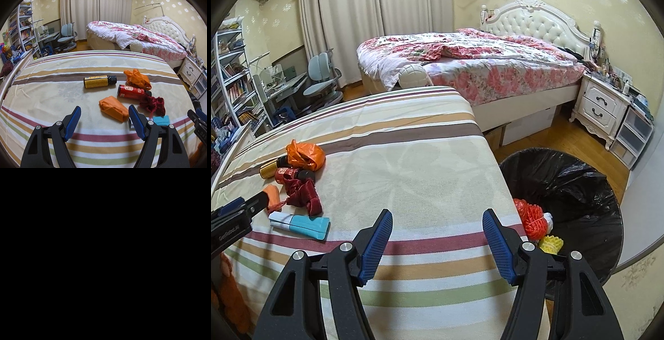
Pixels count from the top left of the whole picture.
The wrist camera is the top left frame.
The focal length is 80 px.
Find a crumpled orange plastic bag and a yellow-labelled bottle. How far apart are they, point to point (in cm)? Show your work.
Crumpled orange plastic bag: at (137, 78), depth ≈ 14.6 cm
Yellow-labelled bottle: at (99, 81), depth ≈ 16.5 cm
Difference across the image ≈ 7.4 cm
Depth difference = 16.5 - 14.6 = 1.9 cm
Distance = √(difference across the image² + depth difference²) = √(7.4² + 1.9²) = 7.6 cm
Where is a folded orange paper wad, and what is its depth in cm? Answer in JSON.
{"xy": [112, 108], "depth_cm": 12.5}
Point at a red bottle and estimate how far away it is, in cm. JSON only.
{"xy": [131, 91], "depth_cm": 14.2}
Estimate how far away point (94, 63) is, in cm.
24.3
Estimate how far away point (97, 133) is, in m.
0.111
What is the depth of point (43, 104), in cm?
14.1
